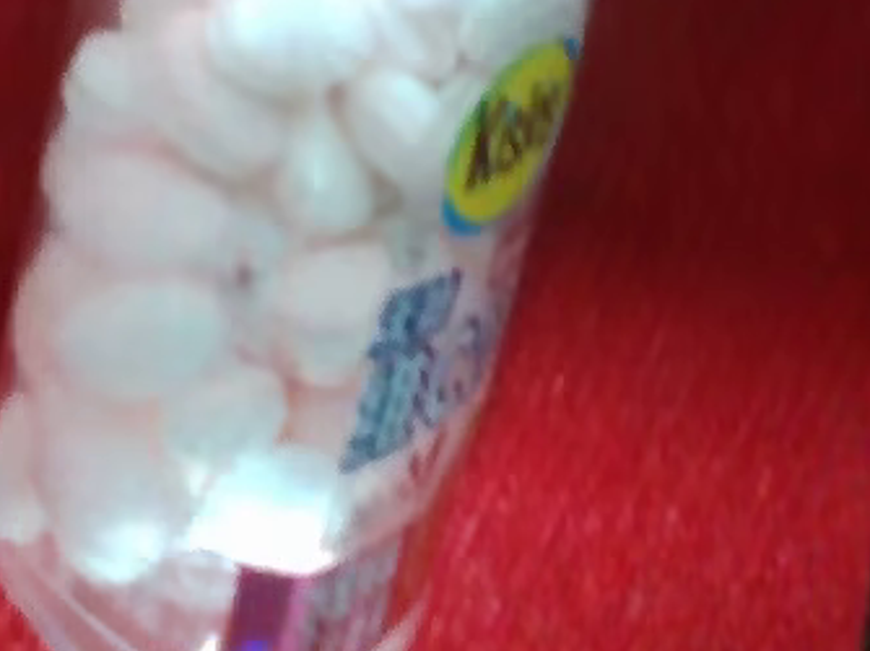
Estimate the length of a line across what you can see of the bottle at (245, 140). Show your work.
Physical size ~ 3.8 cm
Edge pixels: (59, 94), (531, 212)
Apparent size = sqrt((531 - 59)**2 + (212 - 94)**2) = 487 px
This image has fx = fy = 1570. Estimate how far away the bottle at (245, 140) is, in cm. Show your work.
Depth = focal length * physical size / apparent size = 1570 * 3.8 / 487 = 12.3 cm
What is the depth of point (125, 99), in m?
0.122
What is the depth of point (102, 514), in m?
0.117
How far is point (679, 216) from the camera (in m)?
0.147
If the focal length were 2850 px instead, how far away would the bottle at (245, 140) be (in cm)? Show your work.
Depth = focal length * physical size / apparent size = 2850 * 3.8 / 487 = 22.2 cm
